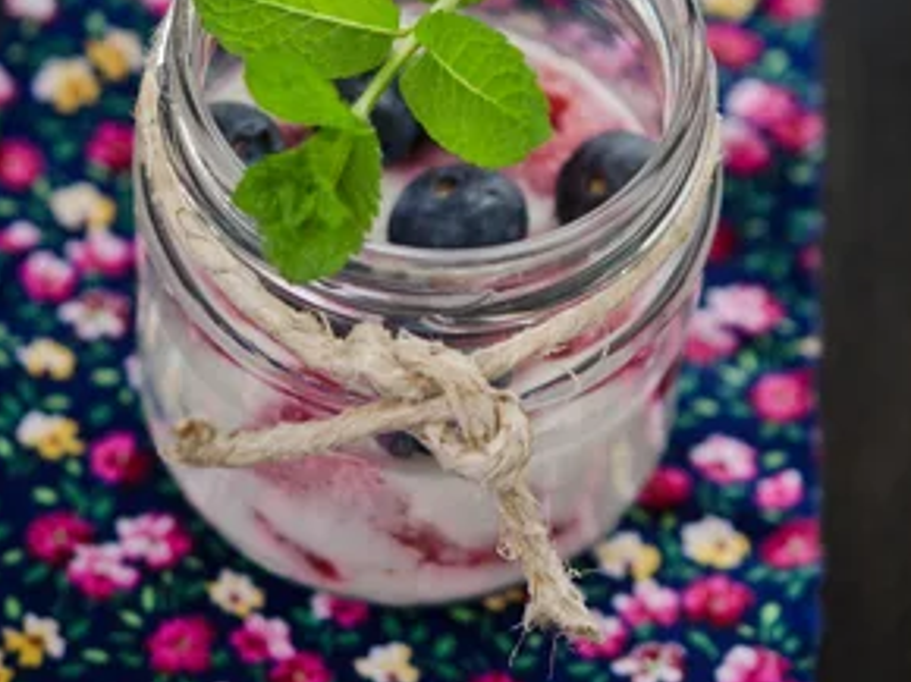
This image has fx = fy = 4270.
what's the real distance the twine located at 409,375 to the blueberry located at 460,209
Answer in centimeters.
3.2 cm
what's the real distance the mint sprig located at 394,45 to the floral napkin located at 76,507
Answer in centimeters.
9.1 cm
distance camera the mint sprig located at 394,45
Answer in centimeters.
54.6 cm
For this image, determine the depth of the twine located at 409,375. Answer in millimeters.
528 mm
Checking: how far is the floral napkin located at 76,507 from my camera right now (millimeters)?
593 mm
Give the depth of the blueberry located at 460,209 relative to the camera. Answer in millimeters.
553 mm
